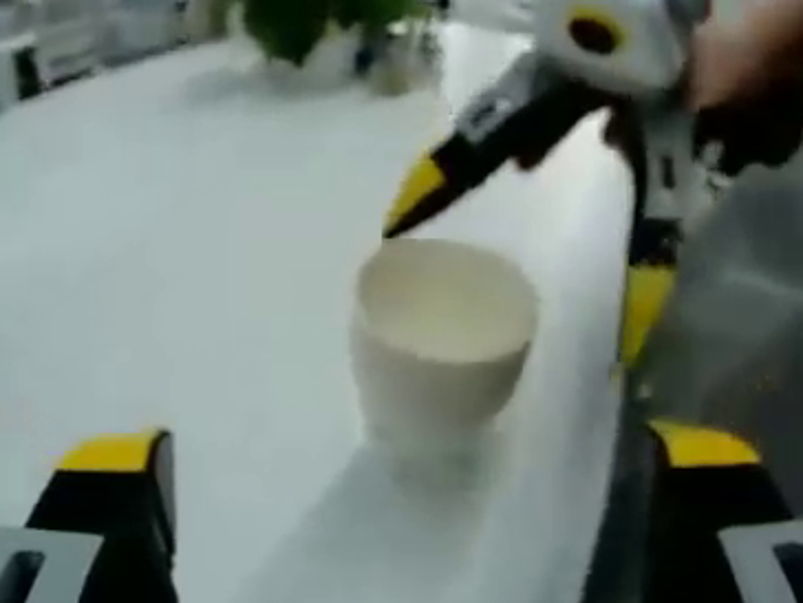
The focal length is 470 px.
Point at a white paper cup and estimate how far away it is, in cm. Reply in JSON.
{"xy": [446, 310], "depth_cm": 17.7}
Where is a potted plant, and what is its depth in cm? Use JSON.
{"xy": [309, 1], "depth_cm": 69.9}
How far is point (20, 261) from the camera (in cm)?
34.0
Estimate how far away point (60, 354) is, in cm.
26.2
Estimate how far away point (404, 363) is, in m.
0.158
